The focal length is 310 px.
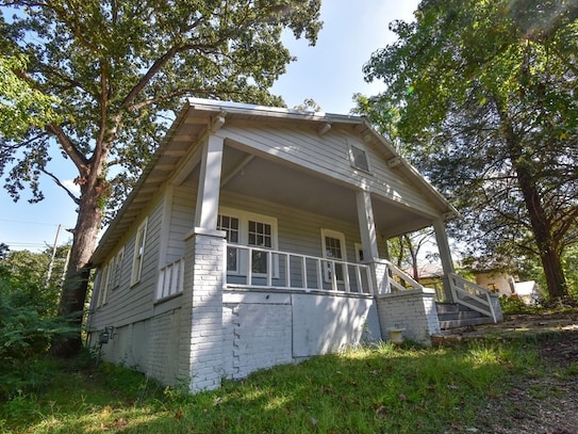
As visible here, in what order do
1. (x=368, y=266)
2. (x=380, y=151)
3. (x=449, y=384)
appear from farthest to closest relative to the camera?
(x=380, y=151) > (x=368, y=266) > (x=449, y=384)

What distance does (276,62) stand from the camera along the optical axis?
46.4ft

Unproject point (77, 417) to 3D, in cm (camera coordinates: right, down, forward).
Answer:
(-270, 256, 408)

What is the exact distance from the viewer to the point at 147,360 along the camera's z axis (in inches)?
242

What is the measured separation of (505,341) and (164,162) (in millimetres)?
7266

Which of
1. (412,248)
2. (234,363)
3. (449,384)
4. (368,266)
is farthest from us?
(412,248)

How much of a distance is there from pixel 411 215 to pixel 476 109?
4649 millimetres

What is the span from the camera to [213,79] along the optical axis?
15051 mm

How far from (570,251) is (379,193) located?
24.9 metres

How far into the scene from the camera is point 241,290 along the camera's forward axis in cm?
533

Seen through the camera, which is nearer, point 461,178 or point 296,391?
point 296,391

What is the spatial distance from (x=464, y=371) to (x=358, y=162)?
5838 millimetres

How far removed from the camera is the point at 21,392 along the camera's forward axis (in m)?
5.00

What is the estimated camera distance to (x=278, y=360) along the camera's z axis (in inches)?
213

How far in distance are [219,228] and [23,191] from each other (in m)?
13.3

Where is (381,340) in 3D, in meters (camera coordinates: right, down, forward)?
(2.02, 2.68, 6.75)

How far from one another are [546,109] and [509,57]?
6.08 feet

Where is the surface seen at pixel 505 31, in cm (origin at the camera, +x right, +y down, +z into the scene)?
(467, -400, 669)

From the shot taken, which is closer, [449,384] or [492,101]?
[449,384]

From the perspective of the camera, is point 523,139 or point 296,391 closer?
point 296,391

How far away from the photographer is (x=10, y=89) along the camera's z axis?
7232 mm

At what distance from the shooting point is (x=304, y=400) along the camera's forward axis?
368 cm

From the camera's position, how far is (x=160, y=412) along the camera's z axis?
392 cm
